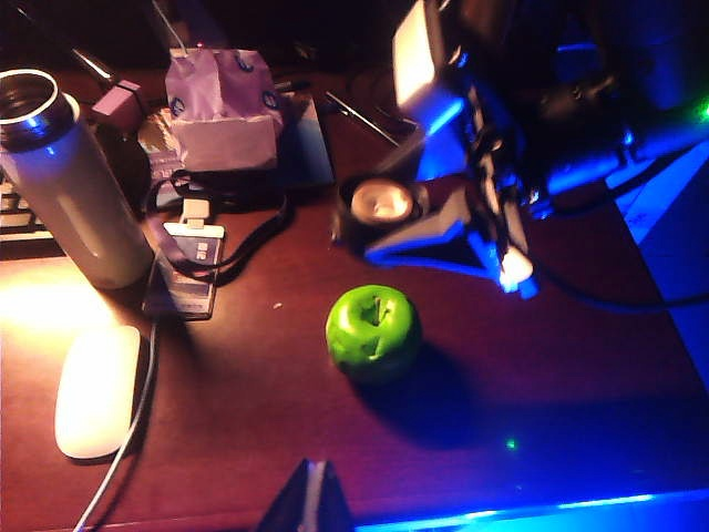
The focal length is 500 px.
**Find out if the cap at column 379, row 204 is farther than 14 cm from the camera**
yes

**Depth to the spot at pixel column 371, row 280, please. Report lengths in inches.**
Looks like 19.8 in.

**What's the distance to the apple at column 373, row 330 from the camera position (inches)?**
15.5 in or so.

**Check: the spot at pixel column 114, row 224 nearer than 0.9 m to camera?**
yes

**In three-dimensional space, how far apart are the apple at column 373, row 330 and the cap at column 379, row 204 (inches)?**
The distance is about 4.4 in.

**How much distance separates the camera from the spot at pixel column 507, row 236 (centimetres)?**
27.0 cm or so.

